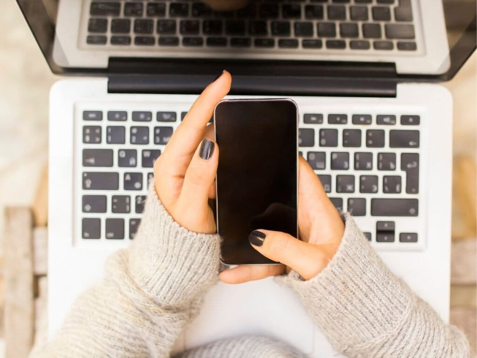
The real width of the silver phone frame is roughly 5.9 centimetres.
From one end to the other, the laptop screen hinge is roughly 23.2 centimetres.
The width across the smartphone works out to 5.8 centimetres.
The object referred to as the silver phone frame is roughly 12.0 centimetres long.
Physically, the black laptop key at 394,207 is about 3.9 centimetres in length.
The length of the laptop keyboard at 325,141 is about 27.8 centimetres.
